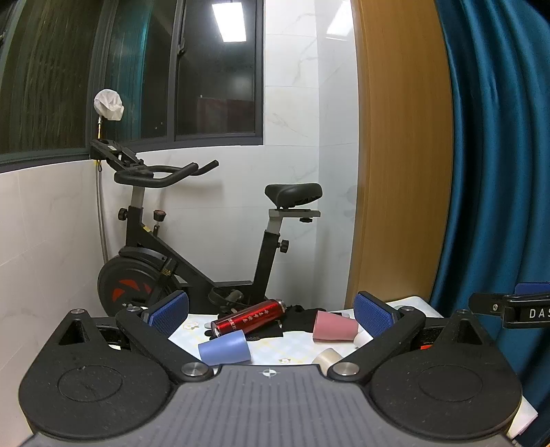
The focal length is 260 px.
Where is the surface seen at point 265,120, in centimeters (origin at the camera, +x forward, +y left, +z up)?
(113.5, 3.8, 52.7)

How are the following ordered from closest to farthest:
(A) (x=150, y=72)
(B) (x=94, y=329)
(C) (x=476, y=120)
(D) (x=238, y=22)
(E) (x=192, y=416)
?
(E) (x=192, y=416), (B) (x=94, y=329), (C) (x=476, y=120), (D) (x=238, y=22), (A) (x=150, y=72)

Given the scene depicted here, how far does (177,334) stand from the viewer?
584mm

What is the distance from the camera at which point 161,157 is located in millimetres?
1151

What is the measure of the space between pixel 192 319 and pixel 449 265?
2.689 feet

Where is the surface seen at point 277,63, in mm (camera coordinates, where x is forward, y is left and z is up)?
(1047, -22, 811)

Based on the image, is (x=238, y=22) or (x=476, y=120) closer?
(x=476, y=120)

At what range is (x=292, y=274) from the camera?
136.3 cm

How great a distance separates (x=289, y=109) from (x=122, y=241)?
1094mm

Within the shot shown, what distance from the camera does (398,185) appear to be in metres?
0.642

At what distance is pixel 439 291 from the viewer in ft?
2.404

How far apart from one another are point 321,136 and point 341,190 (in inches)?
15.73

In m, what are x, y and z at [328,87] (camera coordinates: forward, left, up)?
(0.935, -0.232, 0.604)

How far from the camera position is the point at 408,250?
0.701 metres

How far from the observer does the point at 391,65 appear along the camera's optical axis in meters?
0.540

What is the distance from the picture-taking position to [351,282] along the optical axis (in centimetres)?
76.6

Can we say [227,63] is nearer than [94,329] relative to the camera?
No

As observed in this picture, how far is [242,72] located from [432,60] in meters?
0.947

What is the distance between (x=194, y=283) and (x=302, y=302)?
2.157 feet

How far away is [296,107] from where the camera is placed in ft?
3.682

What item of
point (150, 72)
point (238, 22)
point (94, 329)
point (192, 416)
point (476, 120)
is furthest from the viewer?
point (150, 72)

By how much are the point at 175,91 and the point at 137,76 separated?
32.6 centimetres

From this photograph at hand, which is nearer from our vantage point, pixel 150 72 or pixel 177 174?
pixel 177 174
